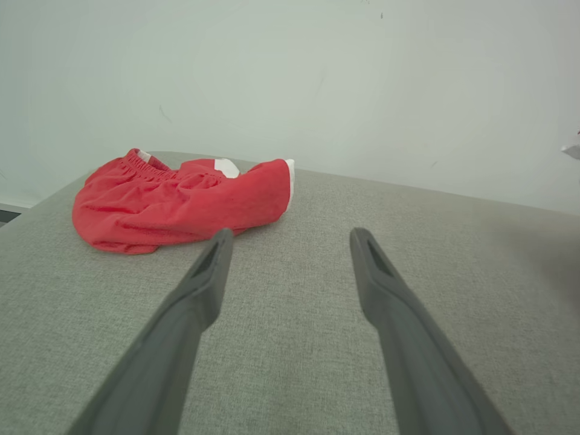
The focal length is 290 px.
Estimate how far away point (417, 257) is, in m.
0.299
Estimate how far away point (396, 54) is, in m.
0.535
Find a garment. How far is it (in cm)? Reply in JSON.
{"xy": [146, 207], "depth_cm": 26.5}
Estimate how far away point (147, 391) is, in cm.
5.6
